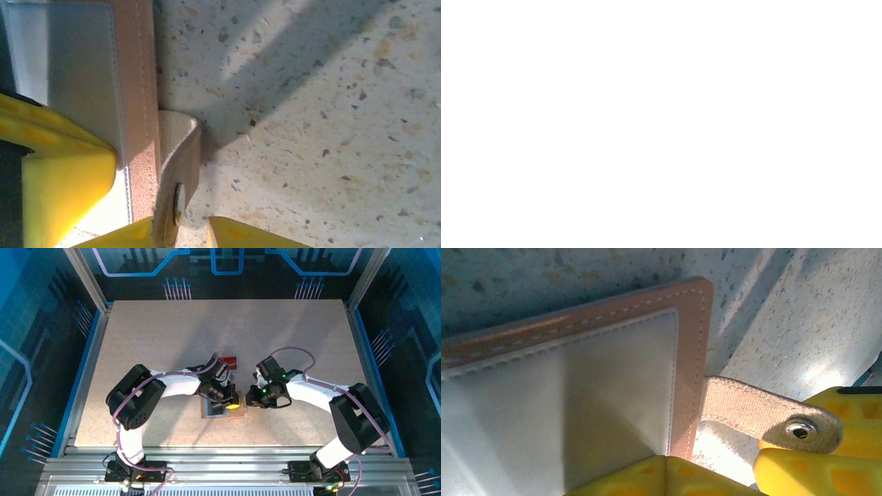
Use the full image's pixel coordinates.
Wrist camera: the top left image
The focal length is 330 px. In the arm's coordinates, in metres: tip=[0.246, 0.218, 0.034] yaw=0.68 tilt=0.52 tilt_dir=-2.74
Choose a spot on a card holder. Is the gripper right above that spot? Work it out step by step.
Card holder: at (137, 75)
Where the gripper would land: (222, 189)
Error right in the picture: about -0.026 m
Error up in the picture: about 0.039 m
Picture right, in the arm's axes = (cos(yaw), sin(yaw)) = (cos(0.68), sin(0.68)) = (0.778, 0.629)
Picture up, in the arm's axes = (-sin(yaw), cos(yaw)) = (-0.629, 0.778)
Move = error right * picture right + error up * picture up = -0.026 * (0.778, 0.629) + 0.039 * (-0.629, 0.778) = (-0.045, 0.014) m
New position = tip + move = (0.246, 0.218) + (-0.045, 0.014) = (0.201, 0.232) m
Distance to move = sqrt((-0.045)^2 + 0.014^2) = 0.047 m
Lined up (within 0.02 m)? 0.047 >= 0.02, so no
